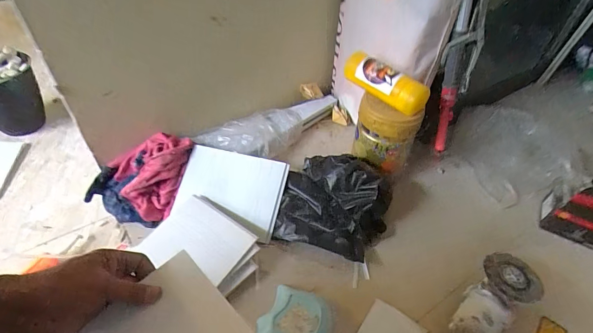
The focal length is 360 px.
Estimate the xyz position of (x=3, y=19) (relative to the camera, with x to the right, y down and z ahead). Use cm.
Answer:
(-87.4, -44.0, 106.3)

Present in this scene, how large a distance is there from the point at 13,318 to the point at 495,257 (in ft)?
2.222

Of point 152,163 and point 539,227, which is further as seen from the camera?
point 539,227

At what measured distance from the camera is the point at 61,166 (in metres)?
0.979

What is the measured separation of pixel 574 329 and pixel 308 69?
0.753m

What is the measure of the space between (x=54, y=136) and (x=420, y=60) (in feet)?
3.391

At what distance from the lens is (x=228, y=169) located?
78.1cm

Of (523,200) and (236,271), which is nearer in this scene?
(236,271)

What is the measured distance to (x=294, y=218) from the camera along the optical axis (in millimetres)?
719

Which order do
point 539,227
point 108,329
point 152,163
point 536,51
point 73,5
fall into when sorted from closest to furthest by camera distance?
point 108,329 → point 73,5 → point 152,163 → point 539,227 → point 536,51

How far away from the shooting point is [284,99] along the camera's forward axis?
3.319ft

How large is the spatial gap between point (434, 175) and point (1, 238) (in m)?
1.035

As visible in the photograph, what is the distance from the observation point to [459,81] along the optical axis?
0.819m

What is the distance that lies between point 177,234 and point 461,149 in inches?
30.41

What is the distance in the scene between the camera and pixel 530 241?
0.762 meters

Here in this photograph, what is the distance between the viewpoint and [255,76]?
2.781ft

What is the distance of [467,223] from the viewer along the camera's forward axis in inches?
31.27

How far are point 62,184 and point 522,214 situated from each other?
1.118 metres

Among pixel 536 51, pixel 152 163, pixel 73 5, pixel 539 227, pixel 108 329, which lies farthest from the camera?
pixel 536 51

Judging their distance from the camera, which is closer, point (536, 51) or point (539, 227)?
point (539, 227)

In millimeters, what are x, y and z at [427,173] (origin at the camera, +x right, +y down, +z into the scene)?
(327, 17, 887)

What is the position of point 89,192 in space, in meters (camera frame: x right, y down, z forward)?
(-0.445, 0.057, 0.767)

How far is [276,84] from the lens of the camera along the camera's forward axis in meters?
0.910
